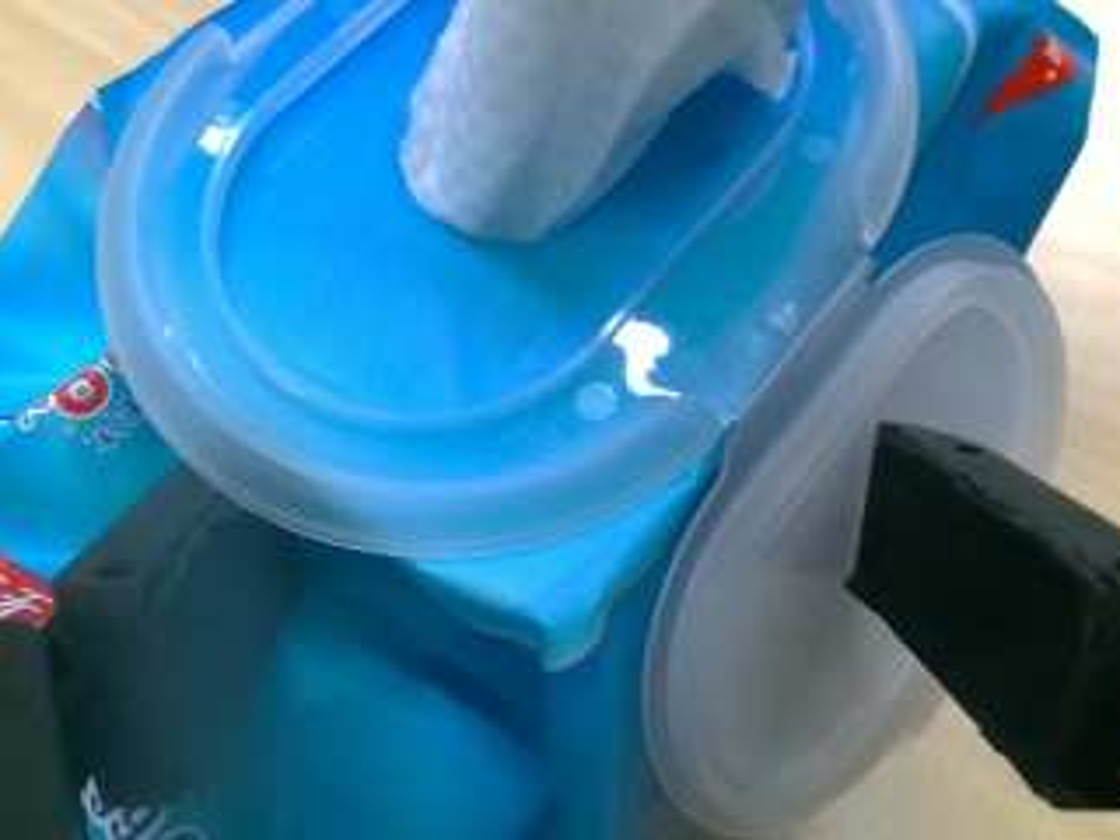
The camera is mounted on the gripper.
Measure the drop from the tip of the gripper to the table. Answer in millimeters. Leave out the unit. 30
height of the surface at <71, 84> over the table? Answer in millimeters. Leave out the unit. 0
